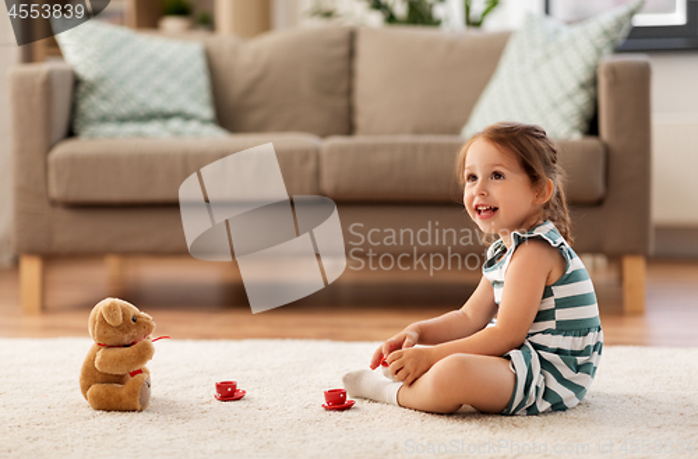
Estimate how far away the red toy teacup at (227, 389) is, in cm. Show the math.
Edges: (215, 388), (236, 388)
Real size ≈ 4.1 cm
Size in the image = 236 − 215 = 21 px
Focal length ≈ 1630 px
Distance from the camera = focal length × real size / size in the image = 1630 × 4.1 / 21 = 318.2 cm
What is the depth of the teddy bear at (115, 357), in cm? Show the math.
Edges: (122, 299), (112, 410)
Real size ≈ 20.7 cm
Size in the image = √((122 − 112)² + (410 − 299)²) = 111 px
Distance from the camera = focal length × real size / size in the image = 1630 × 20.7 / 111 = 304.0 cm
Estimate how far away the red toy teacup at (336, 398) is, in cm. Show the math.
Edges: (324, 396), (346, 396)
Real size ≈ 4.2 cm
Size in the image = 346 − 324 = 22 px
Distance from the camera = focal length × real size / size in the image = 1630 × 4.2 / 22 = 311.2 cm
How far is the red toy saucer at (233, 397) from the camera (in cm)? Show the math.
Edges: (215, 398), (246, 392)
Real size ≈ 6.0 cm
Size in the image = √((246 − 215)² + (398 − 392)²) = 32 px
Distance from the camera = focal length × real size / size in the image = 1630 × 6.0 / 32 = 305.6 cm
